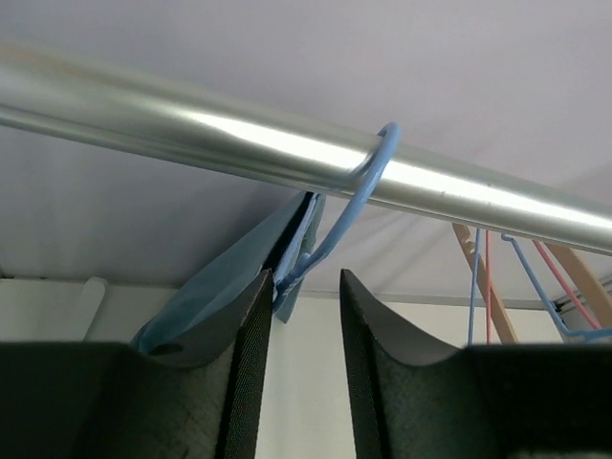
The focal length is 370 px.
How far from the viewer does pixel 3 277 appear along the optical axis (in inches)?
20.36

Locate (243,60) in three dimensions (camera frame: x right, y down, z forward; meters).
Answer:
(-0.054, -0.142, 0.307)

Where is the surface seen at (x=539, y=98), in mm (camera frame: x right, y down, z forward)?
(237, -138, 380)

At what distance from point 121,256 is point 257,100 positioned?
0.32 m

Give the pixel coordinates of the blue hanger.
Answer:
(361,198)

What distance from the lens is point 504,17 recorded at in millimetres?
305

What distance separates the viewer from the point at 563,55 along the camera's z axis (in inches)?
13.48

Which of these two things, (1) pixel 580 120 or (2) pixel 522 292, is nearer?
(1) pixel 580 120

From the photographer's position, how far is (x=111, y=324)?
0.53 metres

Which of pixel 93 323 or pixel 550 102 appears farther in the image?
pixel 93 323

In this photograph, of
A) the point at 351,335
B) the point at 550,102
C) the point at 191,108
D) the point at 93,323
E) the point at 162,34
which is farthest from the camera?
the point at 93,323

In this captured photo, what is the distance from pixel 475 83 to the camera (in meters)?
0.35

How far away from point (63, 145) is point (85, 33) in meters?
0.12

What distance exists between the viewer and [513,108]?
0.39 m

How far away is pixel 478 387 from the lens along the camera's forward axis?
0.04 m

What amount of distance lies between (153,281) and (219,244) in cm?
14.6

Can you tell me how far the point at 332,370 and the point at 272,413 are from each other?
12.3 centimetres

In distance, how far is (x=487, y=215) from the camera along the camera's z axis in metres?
0.12
